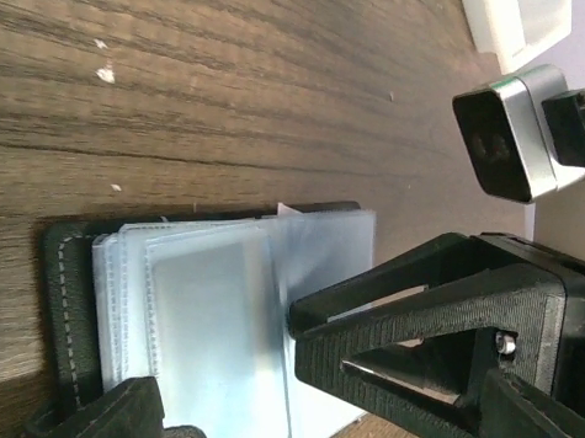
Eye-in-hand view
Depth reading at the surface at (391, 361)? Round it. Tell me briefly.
Somewhere near 7in.
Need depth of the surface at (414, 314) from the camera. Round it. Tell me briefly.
About 6in.
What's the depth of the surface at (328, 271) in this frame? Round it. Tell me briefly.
About 8in from the camera.
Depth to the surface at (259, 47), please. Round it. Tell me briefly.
It's about 7in away.
